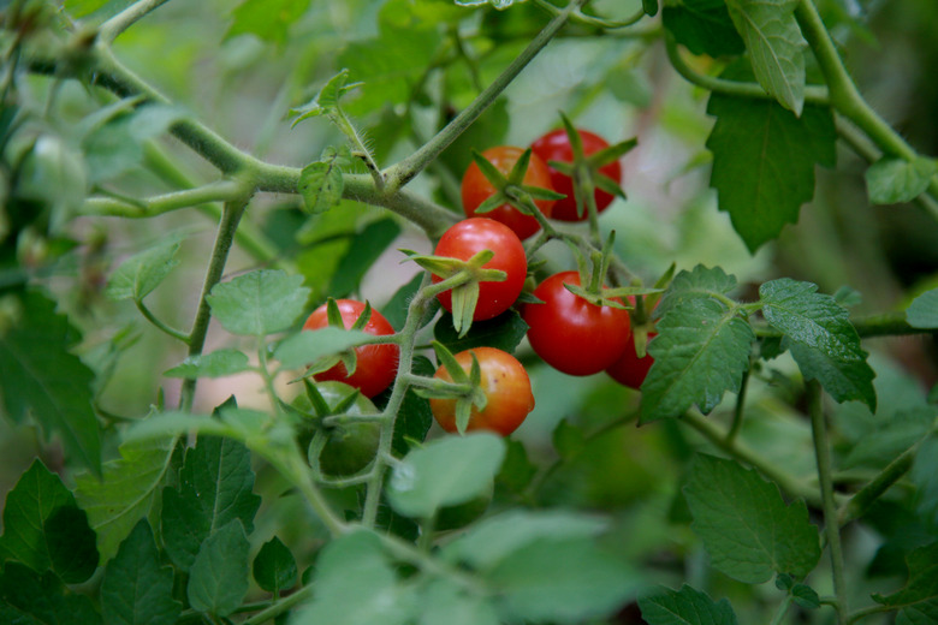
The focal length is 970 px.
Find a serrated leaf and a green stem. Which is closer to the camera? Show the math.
Serrated leaf: pixel (766, 162), depth ~ 28.0 cm
Green stem: pixel (827, 493), depth ~ 25.2 cm
Depths: 25.2 < 28.0
Closer: green stem
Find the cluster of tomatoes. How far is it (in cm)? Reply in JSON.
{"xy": [547, 319], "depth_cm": 23.8}
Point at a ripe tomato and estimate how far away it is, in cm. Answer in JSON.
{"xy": [575, 328], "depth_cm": 23.3}
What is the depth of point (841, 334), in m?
0.23
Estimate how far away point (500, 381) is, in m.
0.22
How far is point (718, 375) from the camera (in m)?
0.22
